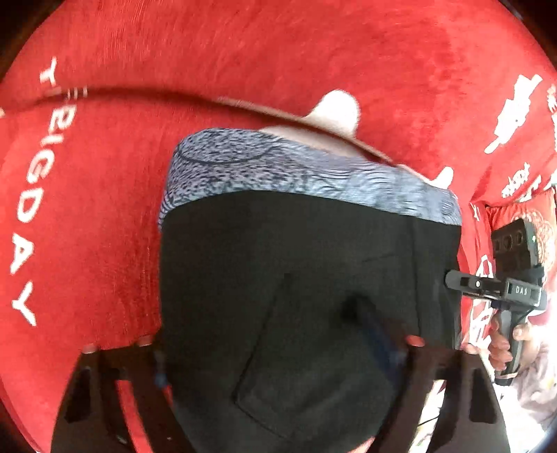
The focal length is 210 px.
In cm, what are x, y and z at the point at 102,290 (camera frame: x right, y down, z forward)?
(-11.1, 3.3, 9.7)

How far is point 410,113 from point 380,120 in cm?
3.4

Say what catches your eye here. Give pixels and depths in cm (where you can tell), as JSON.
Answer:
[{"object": "red sofa cushion", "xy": [97, 223], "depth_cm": 10.3}, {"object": "blue-grey patterned waistband", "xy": [296, 171]}, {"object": "folded black pants", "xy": [306, 279], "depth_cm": 9.0}]

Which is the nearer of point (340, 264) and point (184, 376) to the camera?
point (184, 376)

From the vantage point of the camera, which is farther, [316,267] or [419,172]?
[419,172]

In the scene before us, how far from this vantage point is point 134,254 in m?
0.11

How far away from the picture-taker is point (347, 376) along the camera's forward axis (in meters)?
0.08

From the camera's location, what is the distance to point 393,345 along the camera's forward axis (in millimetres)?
65

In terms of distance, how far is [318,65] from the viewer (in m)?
0.10

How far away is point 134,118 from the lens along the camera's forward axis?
121mm

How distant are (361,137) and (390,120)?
0.107 feet

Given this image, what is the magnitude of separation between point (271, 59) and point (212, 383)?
0.556 ft

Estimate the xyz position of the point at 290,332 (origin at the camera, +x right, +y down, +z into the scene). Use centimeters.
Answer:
(0.4, 3.9, 8.2)

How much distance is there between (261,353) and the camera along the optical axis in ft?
0.25

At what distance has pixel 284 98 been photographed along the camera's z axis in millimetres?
124

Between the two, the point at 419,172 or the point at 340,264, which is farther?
the point at 419,172

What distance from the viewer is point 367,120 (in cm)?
14.4

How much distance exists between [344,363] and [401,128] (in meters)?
0.19
